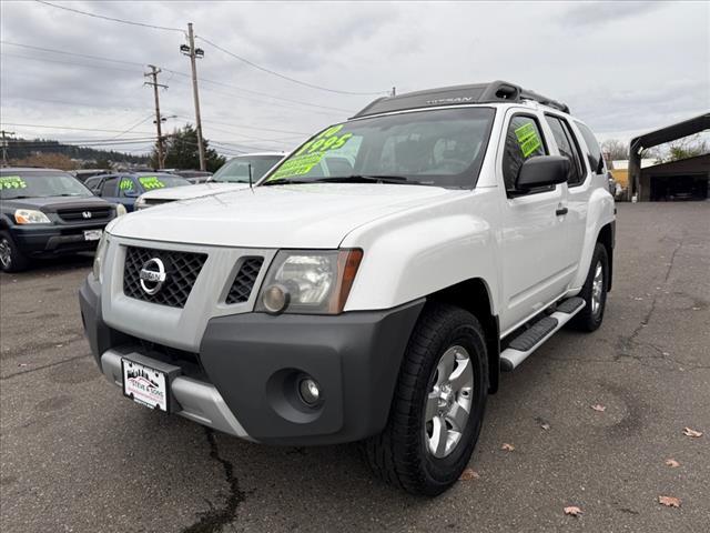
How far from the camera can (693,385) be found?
3492 millimetres

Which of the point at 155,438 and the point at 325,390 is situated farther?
the point at 155,438

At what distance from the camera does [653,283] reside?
6758mm

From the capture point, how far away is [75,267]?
8797 millimetres

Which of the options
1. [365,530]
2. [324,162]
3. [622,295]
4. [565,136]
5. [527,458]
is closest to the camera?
[365,530]

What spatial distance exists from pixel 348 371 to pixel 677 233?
1295cm

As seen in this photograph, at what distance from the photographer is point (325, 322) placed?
181 cm

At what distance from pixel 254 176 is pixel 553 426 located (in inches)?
274

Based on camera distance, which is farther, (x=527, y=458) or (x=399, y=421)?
(x=527, y=458)

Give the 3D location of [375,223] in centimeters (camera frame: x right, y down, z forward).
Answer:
(8, -16, 196)

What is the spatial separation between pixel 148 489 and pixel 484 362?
1672 millimetres

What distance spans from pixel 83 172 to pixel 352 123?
32.5 m

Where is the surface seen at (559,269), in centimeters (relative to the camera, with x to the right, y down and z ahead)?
(139, 2, 360)

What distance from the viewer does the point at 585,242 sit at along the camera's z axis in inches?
161

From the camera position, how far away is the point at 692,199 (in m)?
30.9

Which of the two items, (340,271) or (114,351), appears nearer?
(340,271)

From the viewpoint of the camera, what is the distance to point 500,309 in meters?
2.68

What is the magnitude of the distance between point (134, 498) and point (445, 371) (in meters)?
1.51

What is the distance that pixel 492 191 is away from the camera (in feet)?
8.82

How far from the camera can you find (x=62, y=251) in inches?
317

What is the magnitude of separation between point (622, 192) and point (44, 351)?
30930 millimetres

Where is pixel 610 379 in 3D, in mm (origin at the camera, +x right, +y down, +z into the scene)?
(1748, 770, 3619)

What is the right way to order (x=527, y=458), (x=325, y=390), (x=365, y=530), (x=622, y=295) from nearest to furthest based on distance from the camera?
(x=325, y=390), (x=365, y=530), (x=527, y=458), (x=622, y=295)
